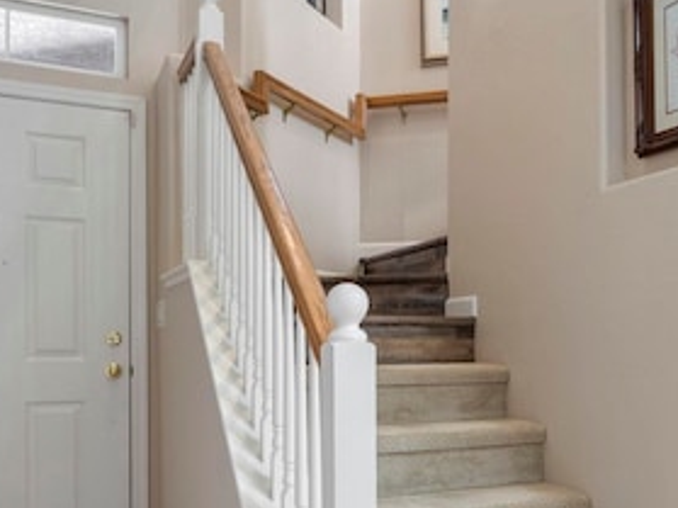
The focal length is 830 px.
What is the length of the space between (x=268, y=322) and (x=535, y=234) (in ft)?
3.88

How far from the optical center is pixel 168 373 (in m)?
3.54

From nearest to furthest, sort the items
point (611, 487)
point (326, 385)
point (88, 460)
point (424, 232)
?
point (326, 385)
point (611, 487)
point (88, 460)
point (424, 232)

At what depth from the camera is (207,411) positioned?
2.62m

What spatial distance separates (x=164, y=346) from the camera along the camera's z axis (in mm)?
3705

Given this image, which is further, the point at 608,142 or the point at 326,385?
the point at 608,142

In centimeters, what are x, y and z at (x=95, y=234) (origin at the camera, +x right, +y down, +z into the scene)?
(-102, -7, 394)

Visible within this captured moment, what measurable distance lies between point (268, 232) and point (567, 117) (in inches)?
46.4

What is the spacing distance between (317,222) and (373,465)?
129 inches

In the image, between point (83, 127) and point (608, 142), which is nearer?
point (608, 142)

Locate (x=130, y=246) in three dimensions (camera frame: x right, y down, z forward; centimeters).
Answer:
(-89, -2, 397)

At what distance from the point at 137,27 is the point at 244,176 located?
5.95ft

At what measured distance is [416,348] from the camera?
322 centimetres

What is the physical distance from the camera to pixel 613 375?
2.37 metres

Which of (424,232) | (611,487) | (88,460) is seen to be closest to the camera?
(611,487)

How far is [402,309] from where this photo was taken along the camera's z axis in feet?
12.5

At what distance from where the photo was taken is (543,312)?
2805 mm

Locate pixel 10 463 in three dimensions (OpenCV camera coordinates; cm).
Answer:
(-134, 89, 376)

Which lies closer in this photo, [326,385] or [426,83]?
[326,385]

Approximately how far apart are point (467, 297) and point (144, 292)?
4.81 ft

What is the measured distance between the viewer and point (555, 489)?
255cm

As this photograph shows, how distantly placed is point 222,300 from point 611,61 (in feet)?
4.77

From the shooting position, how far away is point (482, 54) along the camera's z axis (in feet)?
11.1
